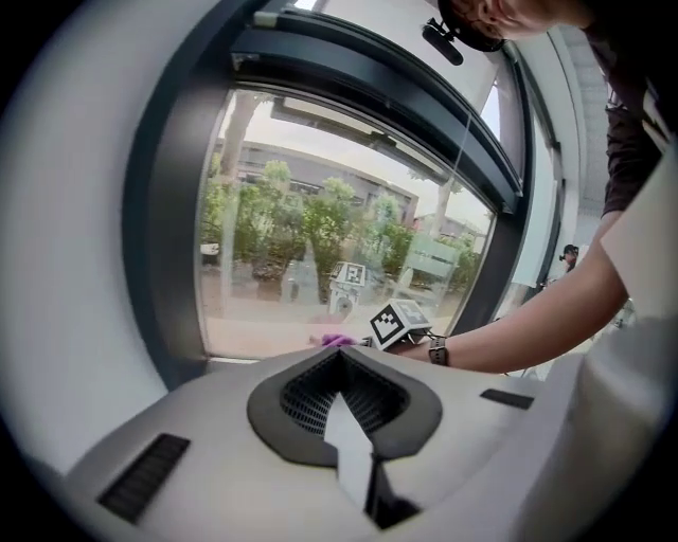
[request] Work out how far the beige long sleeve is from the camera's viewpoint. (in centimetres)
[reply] I'd need a view that shows the beige long sleeve, and this one doesn't.
